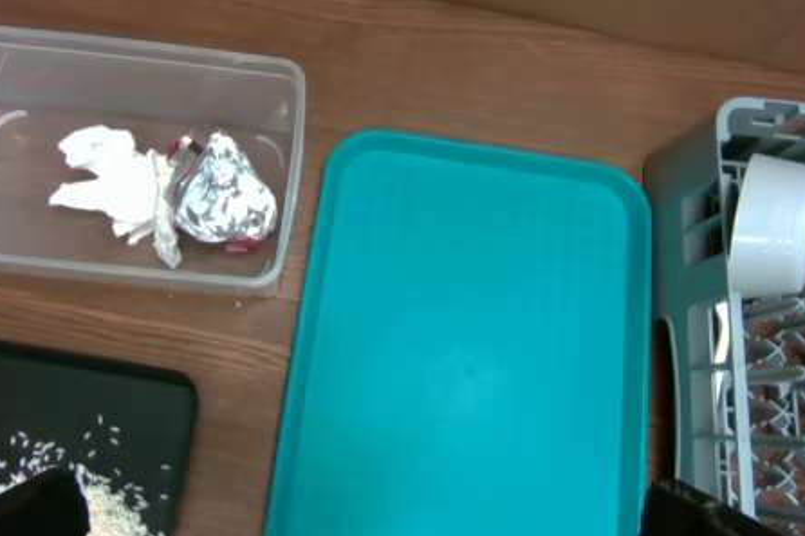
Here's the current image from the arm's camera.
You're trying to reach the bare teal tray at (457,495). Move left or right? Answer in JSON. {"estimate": "right"}
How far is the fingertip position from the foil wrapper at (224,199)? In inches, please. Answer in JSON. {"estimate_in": 16.7}
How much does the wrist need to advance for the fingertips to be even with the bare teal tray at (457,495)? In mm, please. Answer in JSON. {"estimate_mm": 292}
